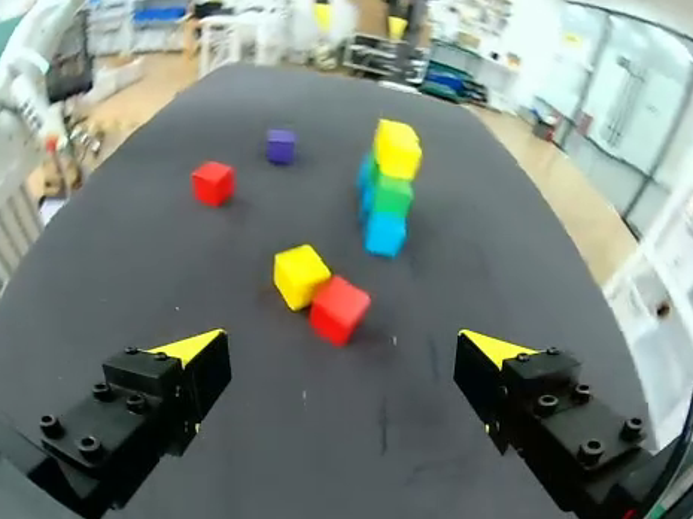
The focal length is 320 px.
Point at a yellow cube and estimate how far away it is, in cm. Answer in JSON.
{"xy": [303, 272], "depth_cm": 21.9}
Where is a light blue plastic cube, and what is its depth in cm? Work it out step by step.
Location: (385, 234)
Edge pixels: (381, 255), (389, 214)
Span in the image = sqrt((389 - 381)**2 + (255 - 214)**2) = 42 px
Actual span ~ 3.9 cm
Depth = focal length * actual span / span in the image = 320 * 3.9 / 42 = 29.7 cm
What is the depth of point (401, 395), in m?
0.19
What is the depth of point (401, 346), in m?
0.23
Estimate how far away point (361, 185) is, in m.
0.36
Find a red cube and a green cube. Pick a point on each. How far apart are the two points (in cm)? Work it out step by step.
Red cube: pixel (339, 306), depth ~ 20.6 cm
Green cube: pixel (392, 191), depth ~ 27.5 cm
Gap in the image plane ~ 9.5 cm
Depth gap = 27.5 - 20.6 = 6.9 cm
Total distance = sqrt(gap in the image plane**2 + depth gap**2) = sqrt(9.5**2 + 6.9**2) = 11.7 cm
